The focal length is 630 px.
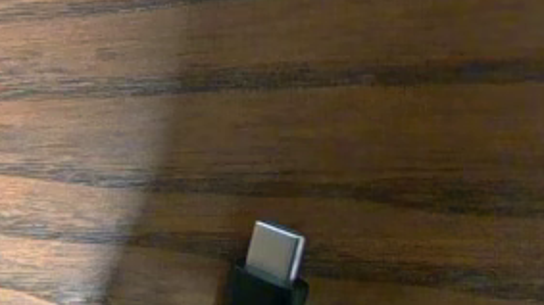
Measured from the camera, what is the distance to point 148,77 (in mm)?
90

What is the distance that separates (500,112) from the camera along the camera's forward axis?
0.084 m

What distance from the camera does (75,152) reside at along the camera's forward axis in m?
0.095

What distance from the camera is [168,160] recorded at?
92mm

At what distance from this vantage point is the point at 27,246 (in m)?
0.100

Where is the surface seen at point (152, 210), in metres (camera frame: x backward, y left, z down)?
(-0.094, 0.018, 0.009)

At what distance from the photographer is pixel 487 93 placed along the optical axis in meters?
0.083

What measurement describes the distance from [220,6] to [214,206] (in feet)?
0.093

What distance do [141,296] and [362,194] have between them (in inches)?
1.52

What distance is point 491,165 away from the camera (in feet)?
0.279

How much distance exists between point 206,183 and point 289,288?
2.0cm

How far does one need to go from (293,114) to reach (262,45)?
1.0 centimetres

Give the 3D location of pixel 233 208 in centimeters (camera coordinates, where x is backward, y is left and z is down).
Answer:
(-9.2, 0.6, 0.8)

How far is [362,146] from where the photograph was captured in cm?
8.7

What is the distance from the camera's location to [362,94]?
86 mm

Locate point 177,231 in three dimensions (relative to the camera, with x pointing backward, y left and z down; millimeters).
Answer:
(-94, 15, 12)
